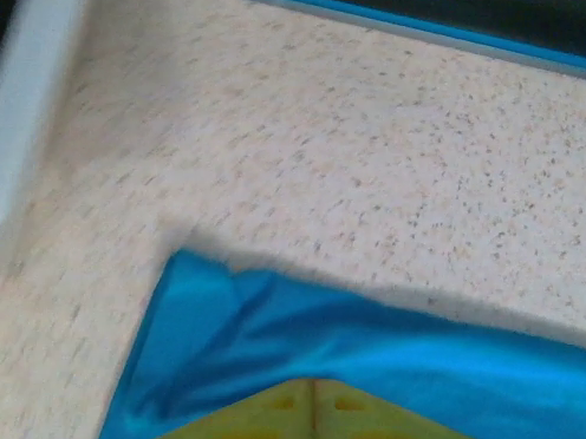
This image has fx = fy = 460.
Q: Range to pixel (86, 191)? A rough figure will do.
A: 26 cm.
Q: Range to pixel (220, 299)? A rough figure will do.
A: 24 cm.
Q: Range to pixel (288, 97)? A rough figure will do.
A: 28 cm.
Q: Range to pixel (358, 83)? A rough figure will do.
A: 29 cm.
Q: Range to pixel (200, 388)? A rough figure will do.
A: 23 cm.
Q: Range to pixel (51, 332)? A rough figure will do.
A: 24 cm.
